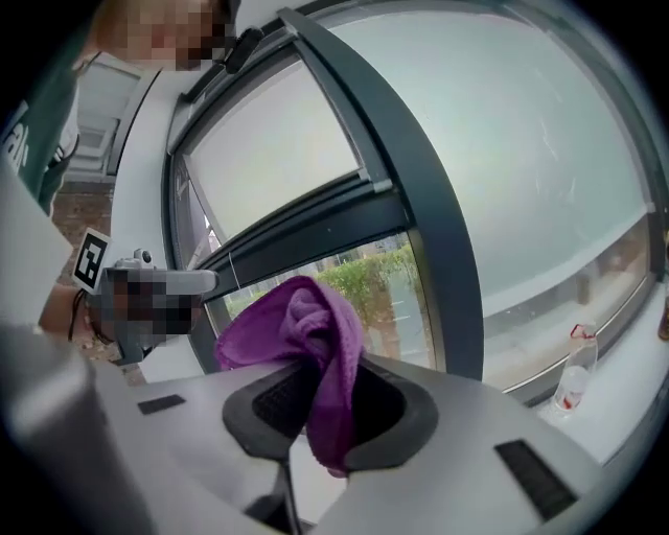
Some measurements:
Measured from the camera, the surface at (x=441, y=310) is 0.227 metres away.
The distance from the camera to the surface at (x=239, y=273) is 0.405 metres.
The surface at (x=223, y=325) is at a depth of 0.621 metres.
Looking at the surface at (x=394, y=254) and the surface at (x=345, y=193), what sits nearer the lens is the surface at (x=345, y=193).
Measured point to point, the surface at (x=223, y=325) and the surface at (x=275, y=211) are 0.609 metres apart.
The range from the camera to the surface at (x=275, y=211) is 0.332 metres.
